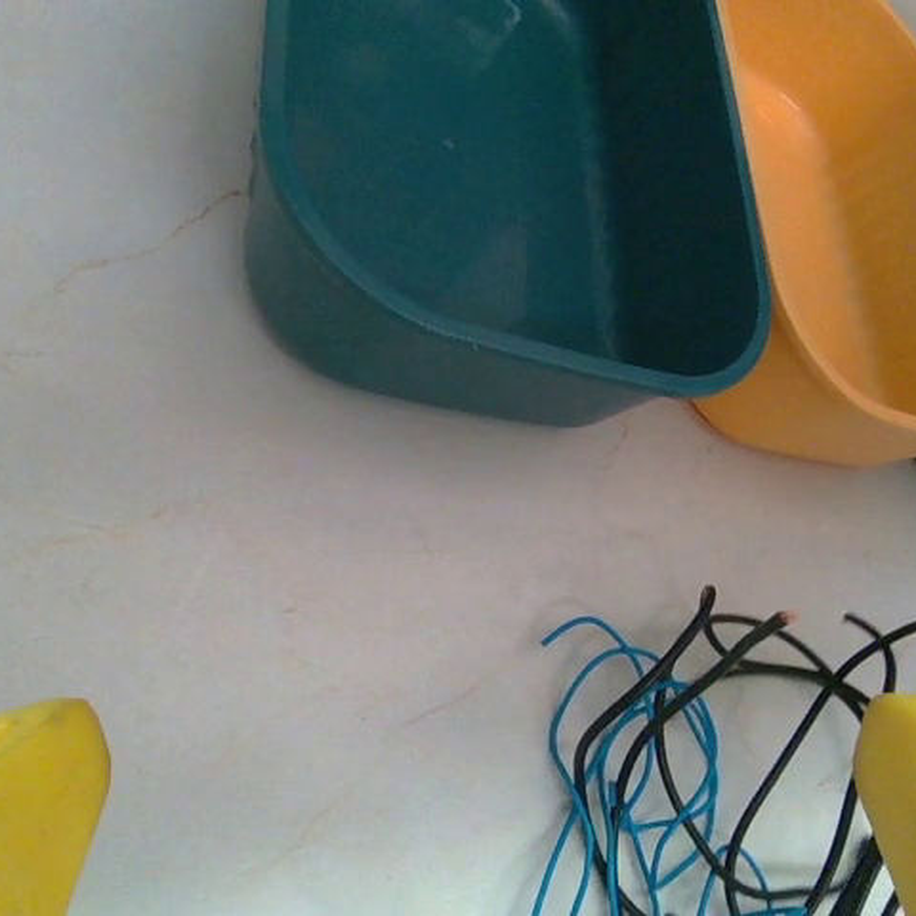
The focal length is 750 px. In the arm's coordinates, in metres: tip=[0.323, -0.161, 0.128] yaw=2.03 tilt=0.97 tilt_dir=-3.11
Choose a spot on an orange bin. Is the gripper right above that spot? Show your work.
Orange bin: pixel (869, 268)
Going straight down, the gripper lands at: (244, 755)
Error right in the picture ≈ 0.285 m
Error up in the picture ≈ 0.232 m
Picture right, in the arm's axes = (cos(yaw), sin(yaw)) = (cos(2.03), sin(2.03)) = (-0.443, 0.896)
Picture up, in the arm's axes = (-sin(yaw), cos(yaw)) = (-0.896, -0.443)
Move = error right × picture right + error up × picture up = 0.285 × (-0.443, 0.896) + 0.232 × (-0.896, -0.443) = (-0.334, 0.153) m
Target = tip + move = (0.323, -0.161) + (-0.334, 0.153) = (-0.011, -0.008) m
Length of the move = √((-0.334)² + 0.153²) = 0.367 m
Lined up (within 0.02 m)? 0.367 ≥ 0.02, so no
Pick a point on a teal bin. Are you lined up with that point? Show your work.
Teal bin: pixel (428, 336)
Going straight down, the gripper lands at: (244, 755)
Error right in the picture ≈ 0.016 m
Error up in the picture ≈ 0.088 m
Picture right, in the arm's axes = (cos(yaw), sin(yaw)) = (cos(2.03), sin(2.03)) = (-0.443, 0.896)
Picture up, in the arm's axes = (-sin(yaw), cos(yaw)) = (-0.896, -0.443)
Move = error right × picture right + error up × picture up = 0.016 × (-0.443, 0.896) + 0.088 × (-0.896, -0.443) = (-0.086, -0.025) m
Target = tip + move = (0.323, -0.161) + (-0.086, -0.025) = (0.237, -0.186) m
Length of the move = √((-0.086)² + (-0.025)²) = 0.090 m
Lined up (within 0.02 m)? 0.090 ≥ 0.02, so no
